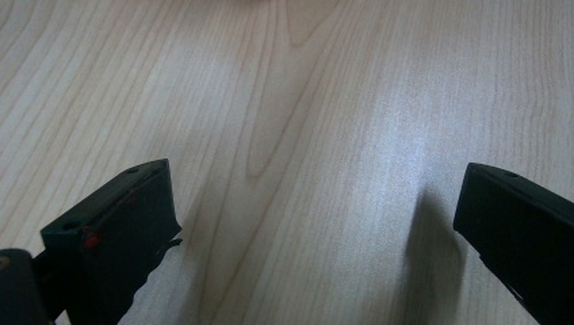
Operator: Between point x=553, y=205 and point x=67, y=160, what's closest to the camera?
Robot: point x=553, y=205
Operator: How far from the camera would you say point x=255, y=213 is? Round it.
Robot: 10 centimeters
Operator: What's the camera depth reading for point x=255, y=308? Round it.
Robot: 9 centimeters
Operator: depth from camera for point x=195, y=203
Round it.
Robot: 10 centimeters
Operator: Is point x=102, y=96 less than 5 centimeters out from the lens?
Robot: no
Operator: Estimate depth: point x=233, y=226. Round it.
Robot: 10 centimeters
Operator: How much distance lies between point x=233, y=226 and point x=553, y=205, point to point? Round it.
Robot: 9 centimeters
